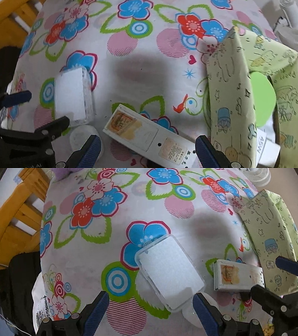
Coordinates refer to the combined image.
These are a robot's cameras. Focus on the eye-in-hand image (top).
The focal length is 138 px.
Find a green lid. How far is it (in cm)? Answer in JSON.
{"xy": [263, 90], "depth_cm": 16.5}
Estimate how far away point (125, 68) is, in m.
0.21
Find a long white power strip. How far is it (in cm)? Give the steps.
Location: (149, 137)
Endpoints: (143, 156), (160, 124)
Size in pixels = √((160 - 143)² + (156 - 124)²) = 36 px
Actual size ≈ 4.4 cm
Distance = focal length × actual size / size in pixels = 138 × 4.4 / 36 = 16.9 cm
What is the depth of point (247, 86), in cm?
9.8
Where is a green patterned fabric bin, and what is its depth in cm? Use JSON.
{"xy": [261, 103], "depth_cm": 15.9}
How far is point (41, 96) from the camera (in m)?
0.20
